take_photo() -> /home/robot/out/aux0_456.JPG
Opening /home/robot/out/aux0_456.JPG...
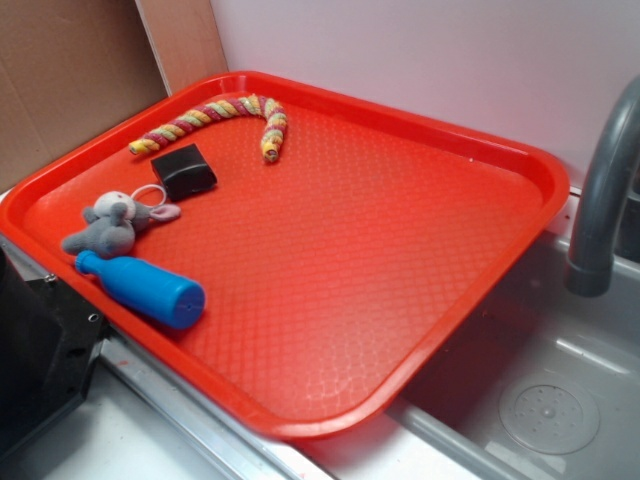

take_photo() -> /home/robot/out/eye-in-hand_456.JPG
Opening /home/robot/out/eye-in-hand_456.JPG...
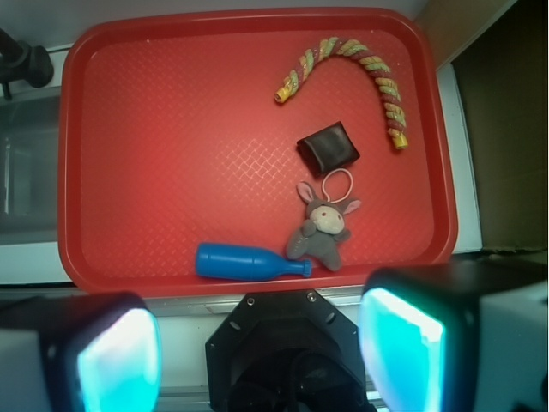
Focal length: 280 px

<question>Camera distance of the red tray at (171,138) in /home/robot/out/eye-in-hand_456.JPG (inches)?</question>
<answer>11.8 inches</answer>
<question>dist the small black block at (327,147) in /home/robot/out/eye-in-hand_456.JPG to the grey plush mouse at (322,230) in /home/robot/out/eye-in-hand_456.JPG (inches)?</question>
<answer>3.3 inches</answer>
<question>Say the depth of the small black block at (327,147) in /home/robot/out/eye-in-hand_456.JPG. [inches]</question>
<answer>11.1 inches</answer>
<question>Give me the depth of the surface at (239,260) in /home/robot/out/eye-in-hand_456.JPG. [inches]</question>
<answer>10.6 inches</answer>
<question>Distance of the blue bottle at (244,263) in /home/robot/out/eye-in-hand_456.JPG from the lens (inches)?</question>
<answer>10.6 inches</answer>
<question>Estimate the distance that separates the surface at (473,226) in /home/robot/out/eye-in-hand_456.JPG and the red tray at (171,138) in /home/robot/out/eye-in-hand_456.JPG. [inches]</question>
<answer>13.9 inches</answer>
